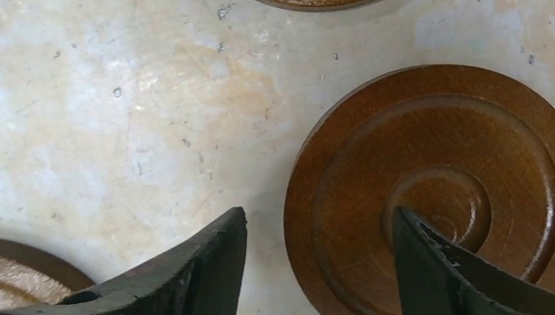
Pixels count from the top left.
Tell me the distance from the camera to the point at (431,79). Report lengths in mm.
135 millimetres
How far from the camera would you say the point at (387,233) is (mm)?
150 millimetres
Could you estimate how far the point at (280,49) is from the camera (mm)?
146 millimetres
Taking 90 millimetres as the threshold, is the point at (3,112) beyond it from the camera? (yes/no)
yes
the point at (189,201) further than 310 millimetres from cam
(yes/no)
no
